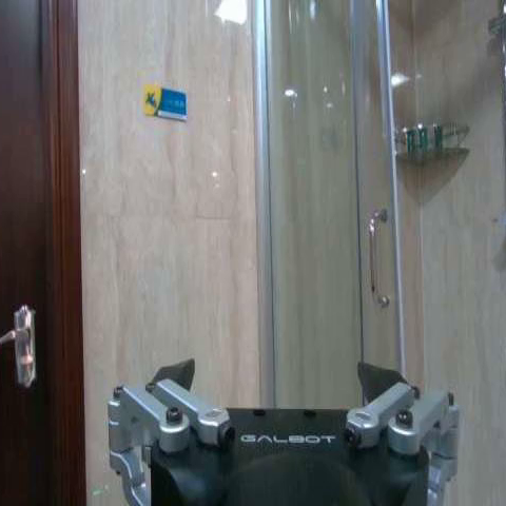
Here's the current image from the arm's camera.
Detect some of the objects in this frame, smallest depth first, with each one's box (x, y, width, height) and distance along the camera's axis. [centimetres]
glass shower door: [352, 0, 55, 371]; 75.6 cm
glass shower door: [265, 0, 132, 408]; 85.0 cm
blue and yellow sign: [143, 85, 44, 36]; 92.9 cm
glass corner shelf: [395, 123, 74, 43]; 142.7 cm
small green bottle: [417, 124, 11, 28]; 142.8 cm
small green bottle: [406, 130, 10, 24]; 144.0 cm

